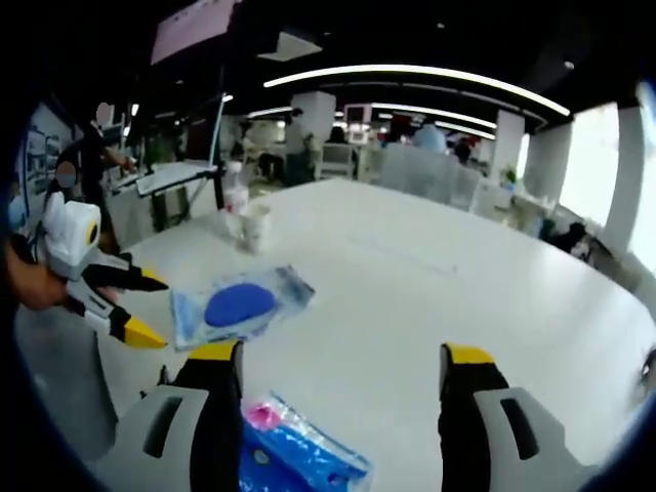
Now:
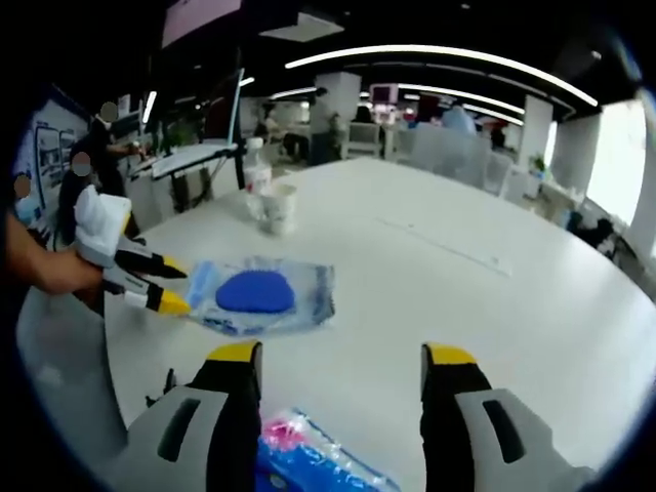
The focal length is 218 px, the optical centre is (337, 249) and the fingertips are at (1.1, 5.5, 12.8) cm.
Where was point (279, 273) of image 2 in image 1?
[257, 285]
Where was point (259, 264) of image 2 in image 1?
[238, 279]
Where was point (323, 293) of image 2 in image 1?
[301, 301]
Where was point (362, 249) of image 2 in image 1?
[334, 264]
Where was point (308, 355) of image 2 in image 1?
[286, 352]
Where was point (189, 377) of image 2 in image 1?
[174, 375]
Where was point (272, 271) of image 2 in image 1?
[250, 283]
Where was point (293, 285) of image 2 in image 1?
[272, 295]
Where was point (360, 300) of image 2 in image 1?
[333, 308]
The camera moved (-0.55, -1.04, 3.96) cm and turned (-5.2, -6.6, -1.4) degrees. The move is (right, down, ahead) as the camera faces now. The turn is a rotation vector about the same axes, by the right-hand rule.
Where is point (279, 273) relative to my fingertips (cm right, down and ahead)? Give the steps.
In image 1: (257, 285)
Lens distortion: too large to triangulate
Depth by eye ≈ 30.2 cm
Right of the camera ≈ -8.4 cm
Down from the camera ≈ 3.4 cm
Offset = (right, down, depth) − fingertips = (-8.4, 3.4, 30.2) − (1.1, 5.5, 12.8) = (-9.5, -2.1, 17.4) cm
Is that point where the fingertips would close? no
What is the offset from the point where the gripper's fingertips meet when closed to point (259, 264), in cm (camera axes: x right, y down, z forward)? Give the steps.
In image 1: (238, 279)
Lens distortion: too large to triangulate
Depth by eye ≈ 31.8 cm
Right of the camera ≈ -12.0 cm
Down from the camera ≈ 2.3 cm
Offset = (right, down, depth) − fingertips = (-12.0, 2.3, 31.8) − (1.1, 5.5, 12.8) = (-13.1, -3.2, 19.0) cm
Is that point where the fingertips would close? no
